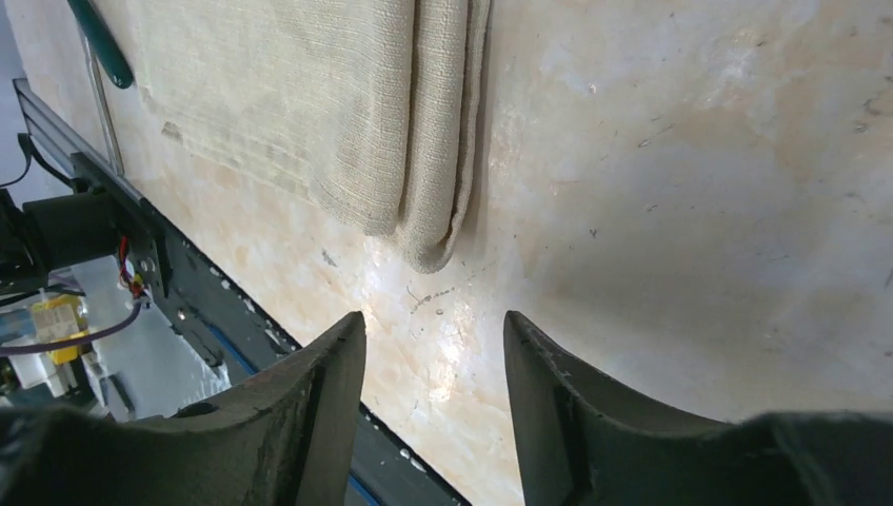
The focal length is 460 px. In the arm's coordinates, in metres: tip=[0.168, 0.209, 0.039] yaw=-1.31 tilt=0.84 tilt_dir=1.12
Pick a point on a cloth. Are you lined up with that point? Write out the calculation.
Cloth: at (314, 92)
Going straight down, the gripper lands at: (486, 290)
Offset right in the image ≈ -0.089 m
Offset up in the image ≈ 0.068 m
Image right, in the arm's axes = (cos(yaw), sin(yaw)) = (cos(-1.31), sin(-1.31)) = (0.258, -0.966)
Image up, in the arm's axes = (-sin(yaw), cos(yaw)) = (0.966, 0.258)
Move = offset right * image right + offset up * image up = -0.089 * (0.258, -0.966) + 0.068 * (0.966, 0.258) = (0.043, 0.104) m
Target = tip + move = (0.168, 0.209) + (0.043, 0.104) = (0.211, 0.313) m
Length of the move = sqrt(0.043^2 + 0.104^2) = 0.113 m
Lined up (within 0.02 m)? 0.113 >= 0.02, so no
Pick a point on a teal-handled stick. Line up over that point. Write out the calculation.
Teal-handled stick: at (97, 34)
Going straight down, the gripper lands at: (486, 290)
Offset right in the image ≈ -0.330 m
Offset up in the image ≈ 0.104 m
Image right, in the arm's axes = (cos(yaw), sin(yaw)) = (cos(-1.31), sin(-1.31)) = (0.258, -0.966)
Image up, in the arm's axes = (-sin(yaw), cos(yaw)) = (0.966, 0.258)
Move = offset right * image right + offset up * image up = -0.330 * (0.258, -0.966) + 0.104 * (0.966, 0.258) = (0.015, 0.346) m
Target = tip + move = (0.168, 0.209) + (0.015, 0.346) = (0.183, 0.555) m
Length of the move = sqrt(0.015^2 + 0.346^2) = 0.346 m
Already lined up (within 0.02 m)? 0.346 >= 0.02, so no
